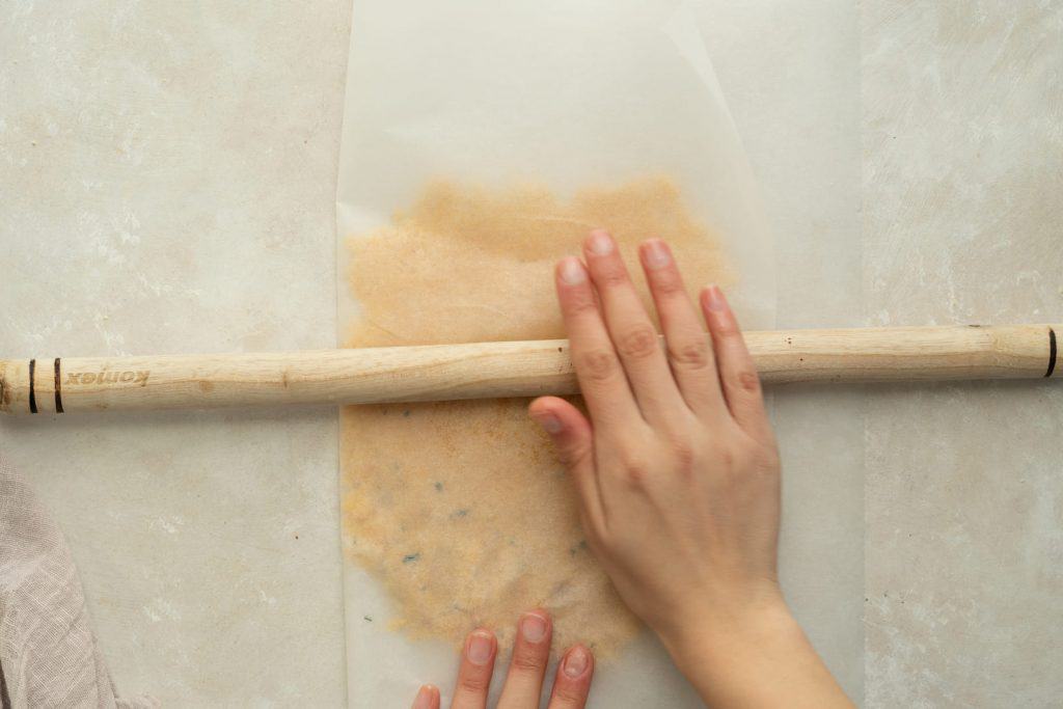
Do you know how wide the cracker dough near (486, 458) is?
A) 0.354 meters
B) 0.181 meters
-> B
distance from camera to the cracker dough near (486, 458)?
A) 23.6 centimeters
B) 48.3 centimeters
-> B
